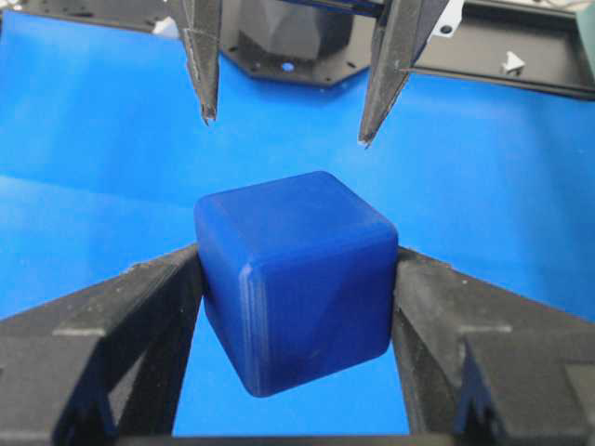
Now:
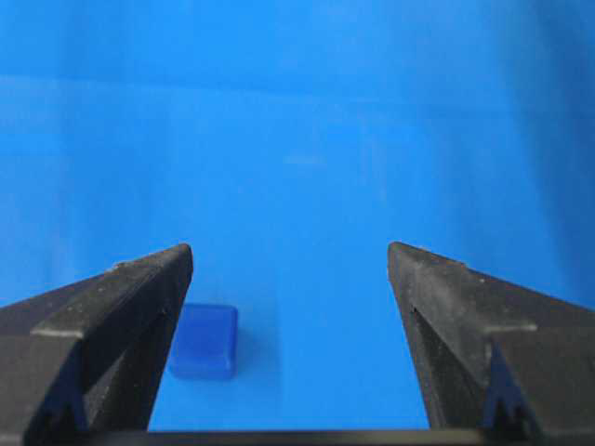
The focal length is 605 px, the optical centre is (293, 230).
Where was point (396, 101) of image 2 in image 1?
[399, 234]
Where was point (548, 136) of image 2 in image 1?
[545, 280]
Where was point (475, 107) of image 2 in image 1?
[475, 246]
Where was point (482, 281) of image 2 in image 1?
on the gripper
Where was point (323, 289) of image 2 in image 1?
[314, 413]
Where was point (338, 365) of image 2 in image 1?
out of view
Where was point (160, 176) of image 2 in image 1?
hidden
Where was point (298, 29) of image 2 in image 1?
[312, 160]
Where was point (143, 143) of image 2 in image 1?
[155, 252]
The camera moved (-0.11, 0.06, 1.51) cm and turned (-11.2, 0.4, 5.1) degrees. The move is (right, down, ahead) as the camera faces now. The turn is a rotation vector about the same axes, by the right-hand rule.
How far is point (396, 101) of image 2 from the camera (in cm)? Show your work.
In image 1: (399, 234)
Lens distortion: small
With the camera's turn undone = (399, 234) rotated by (11.2, -0.4, -5.1) degrees = (391, 105)
Shift in x = 391 - 396 = -5 px, too small to triangulate
Depth by eye ~ 51.6 cm
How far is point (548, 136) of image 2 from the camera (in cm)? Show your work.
In image 1: (545, 280)
Lens distortion: small
With the camera's turn undone = (545, 280) rotated by (11.2, -0.4, -5.1) degrees = (540, 139)
Shift in x = 540 - 548 = -8 px, too small to triangulate
Depth by eye ~ 51.5 cm
